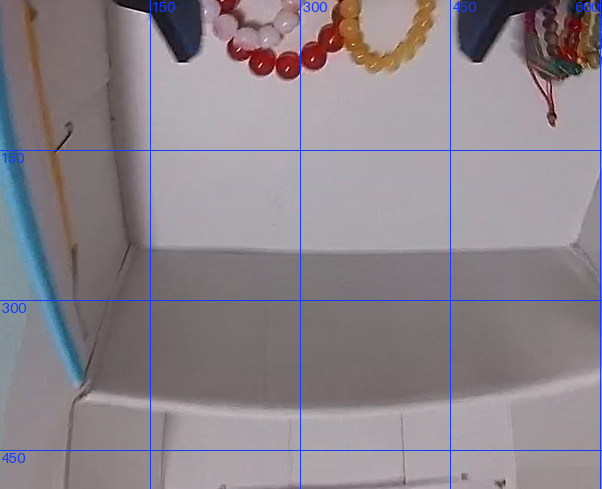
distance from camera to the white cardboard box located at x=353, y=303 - 27.7 centimeters
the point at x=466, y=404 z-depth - 22.9 centimeters
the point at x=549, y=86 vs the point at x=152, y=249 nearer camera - The point at x=549, y=86
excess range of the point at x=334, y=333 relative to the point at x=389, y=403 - 3.4 centimeters
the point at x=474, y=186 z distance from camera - 28.9 centimeters
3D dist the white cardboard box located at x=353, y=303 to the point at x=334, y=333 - 2.6 centimeters
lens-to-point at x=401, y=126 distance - 26.2 centimeters
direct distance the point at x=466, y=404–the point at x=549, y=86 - 19.1 centimeters
